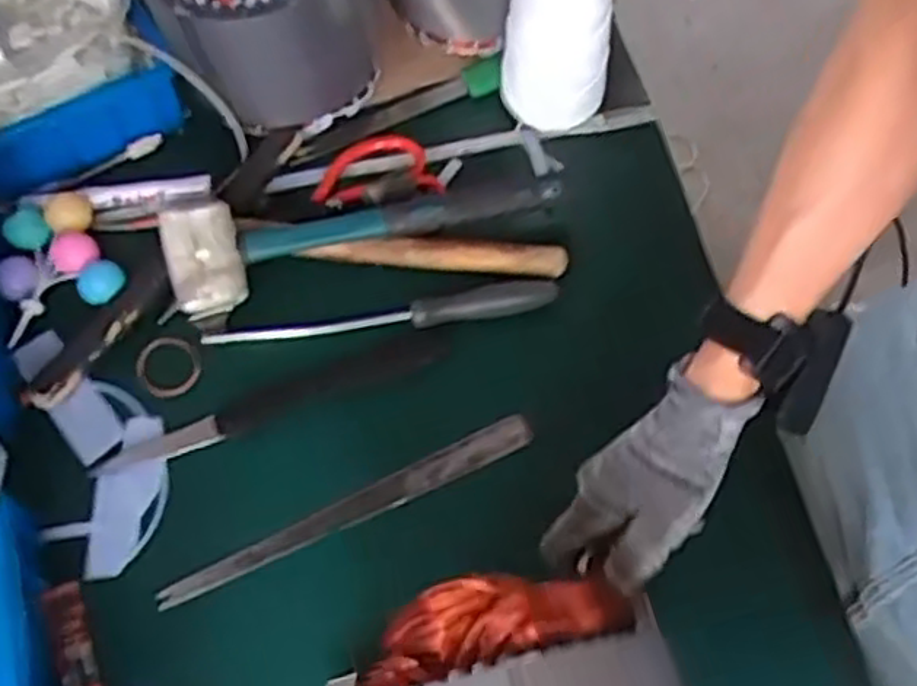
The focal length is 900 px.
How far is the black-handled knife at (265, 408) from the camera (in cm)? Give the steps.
Edge pixels: (95, 469), (442, 337)
True size parallel to the image plane ≈ 25.6 cm
Apparent size = sqrt((442 - 95)^2 + (469 - 337)^2) = 371 px
Depth = focal length * true size / apparent size = 900 * 25.6 / 371 = 62.1 cm
